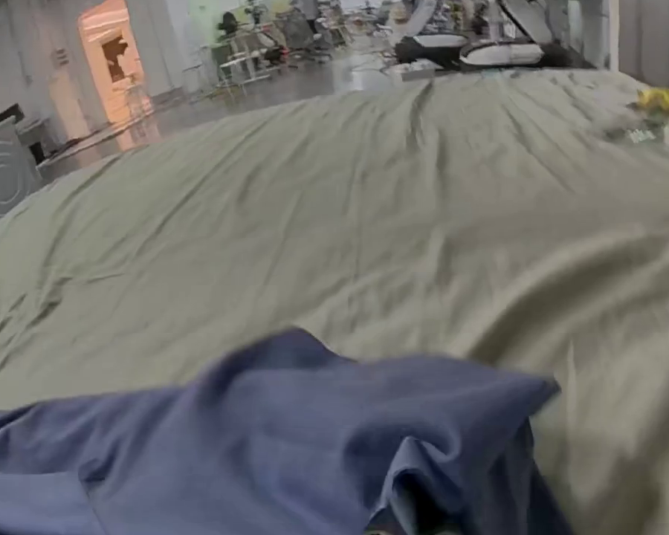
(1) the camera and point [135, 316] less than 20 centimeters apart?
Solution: No
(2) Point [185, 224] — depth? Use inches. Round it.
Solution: 21
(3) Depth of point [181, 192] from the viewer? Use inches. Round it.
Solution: 26
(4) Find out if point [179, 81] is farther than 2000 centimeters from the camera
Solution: No
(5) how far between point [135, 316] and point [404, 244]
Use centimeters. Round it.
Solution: 27
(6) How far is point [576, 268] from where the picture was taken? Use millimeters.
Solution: 289
